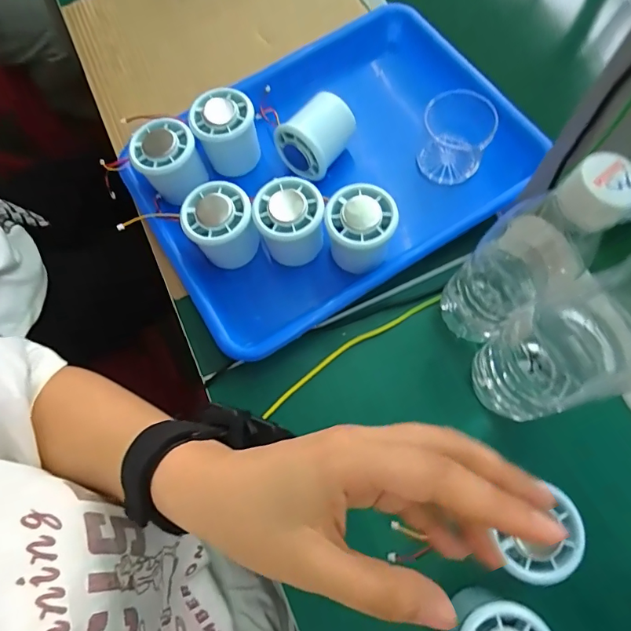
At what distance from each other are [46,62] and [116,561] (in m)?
1.022

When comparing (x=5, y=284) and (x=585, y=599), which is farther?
(x=5, y=284)

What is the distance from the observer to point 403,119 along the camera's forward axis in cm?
44.2

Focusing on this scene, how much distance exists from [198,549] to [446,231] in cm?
31.7

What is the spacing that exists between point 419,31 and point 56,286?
0.574m

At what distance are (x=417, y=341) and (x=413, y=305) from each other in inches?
1.19

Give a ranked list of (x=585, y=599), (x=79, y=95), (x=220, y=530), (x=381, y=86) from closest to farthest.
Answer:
(x=220, y=530) → (x=585, y=599) → (x=381, y=86) → (x=79, y=95)

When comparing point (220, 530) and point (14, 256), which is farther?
point (14, 256)

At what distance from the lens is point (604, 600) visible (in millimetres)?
329

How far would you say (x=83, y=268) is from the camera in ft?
2.140

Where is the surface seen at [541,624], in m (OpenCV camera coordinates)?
(0.129, 0.177, 0.256)

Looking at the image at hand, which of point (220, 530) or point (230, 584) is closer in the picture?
point (220, 530)

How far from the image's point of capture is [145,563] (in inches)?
10.61

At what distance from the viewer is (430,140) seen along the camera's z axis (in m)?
0.422

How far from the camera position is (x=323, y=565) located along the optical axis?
0.581 ft

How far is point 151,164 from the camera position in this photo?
14.90 inches

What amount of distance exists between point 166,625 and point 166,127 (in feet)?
1.233

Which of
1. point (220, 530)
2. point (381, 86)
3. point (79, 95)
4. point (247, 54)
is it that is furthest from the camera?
point (79, 95)

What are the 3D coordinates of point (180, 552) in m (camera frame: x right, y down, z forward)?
(-0.097, 0.169, 0.319)

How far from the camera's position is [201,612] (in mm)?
324

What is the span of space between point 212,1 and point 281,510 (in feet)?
1.883

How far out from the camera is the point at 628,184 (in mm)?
210

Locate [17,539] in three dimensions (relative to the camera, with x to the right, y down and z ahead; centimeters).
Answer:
(-13.9, 10.4, 20.8)
